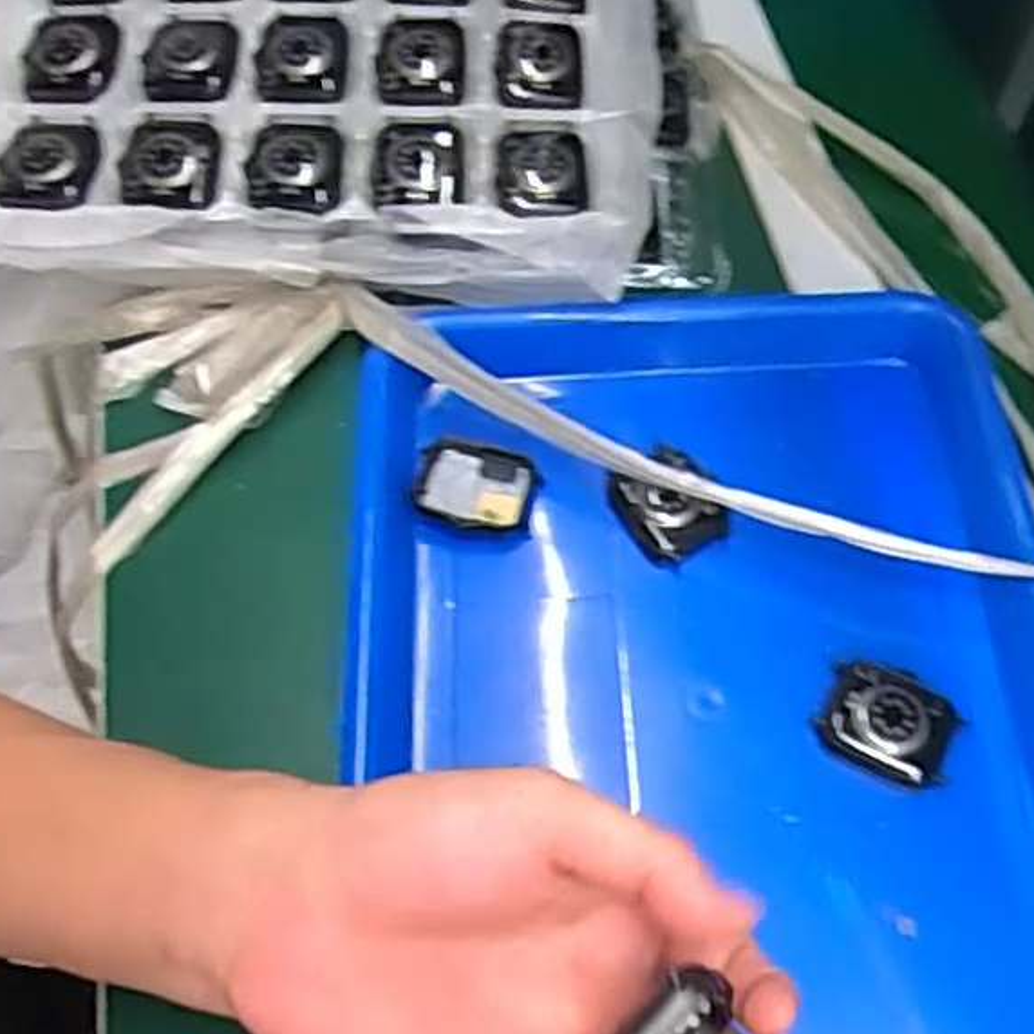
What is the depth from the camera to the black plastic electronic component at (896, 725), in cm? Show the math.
Opposite edges: (825, 696), (950, 749)
True size across the view ≈ 4.8 cm
Apparent size = √((950 − 825)² + (749 − 696)²) = 136 px
Focal length ≈ 1130 px
Depth = focal length × true size ÷ apparent size = 1130 × 4.8 ÷ 136 = 39.9 cm
